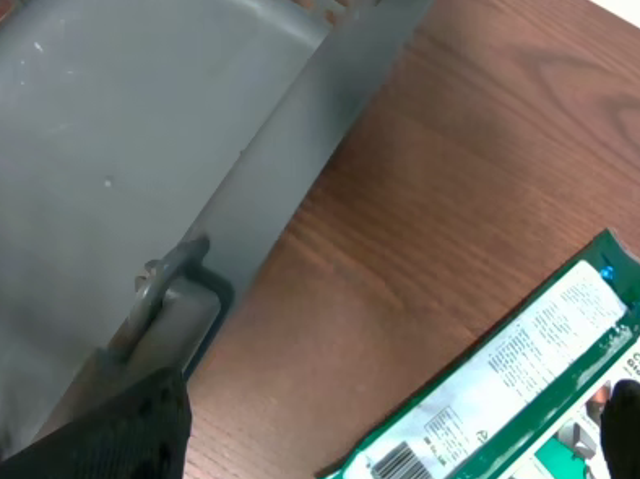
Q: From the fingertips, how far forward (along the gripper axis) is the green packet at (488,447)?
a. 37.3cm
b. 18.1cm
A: b. 18.1cm
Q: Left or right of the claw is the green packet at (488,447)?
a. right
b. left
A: a. right
